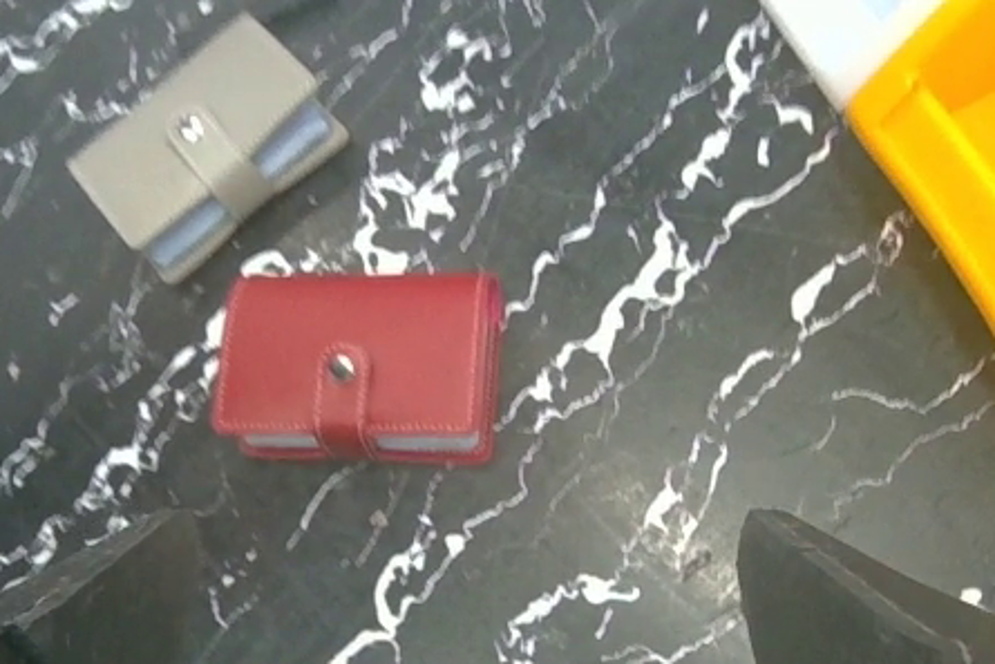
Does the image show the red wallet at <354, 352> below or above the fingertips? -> above
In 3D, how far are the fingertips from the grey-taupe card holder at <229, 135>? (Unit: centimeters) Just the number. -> 30.3
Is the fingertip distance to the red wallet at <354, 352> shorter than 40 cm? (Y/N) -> Y
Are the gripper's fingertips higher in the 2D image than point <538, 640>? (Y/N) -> Y
